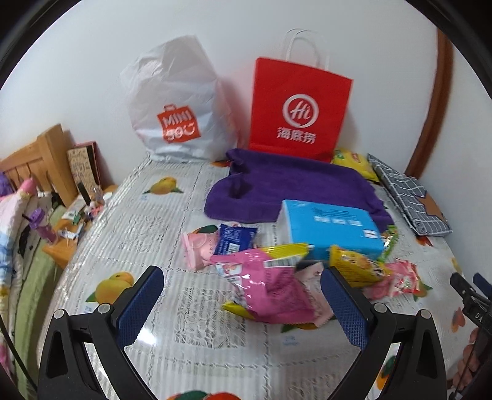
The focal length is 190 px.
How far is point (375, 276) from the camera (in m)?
0.17
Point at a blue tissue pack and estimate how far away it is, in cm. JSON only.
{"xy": [331, 229], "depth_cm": 22.9}
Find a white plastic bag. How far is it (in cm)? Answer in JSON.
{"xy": [178, 101], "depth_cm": 32.5}
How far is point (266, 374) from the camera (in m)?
0.14
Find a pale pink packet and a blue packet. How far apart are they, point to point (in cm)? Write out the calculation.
Pale pink packet: at (198, 249), depth: about 23.5 cm
Blue packet: at (234, 238), depth: about 24.1 cm
Gap across the image: about 4.8 cm
Depth gap = 24.1 - 23.5 = 0.6 cm
Total distance = sqrt(gap across the image^2 + depth gap^2) = sqrt(4.8^2 + 0.6^2) = 4.8 cm
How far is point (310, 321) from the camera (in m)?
0.18
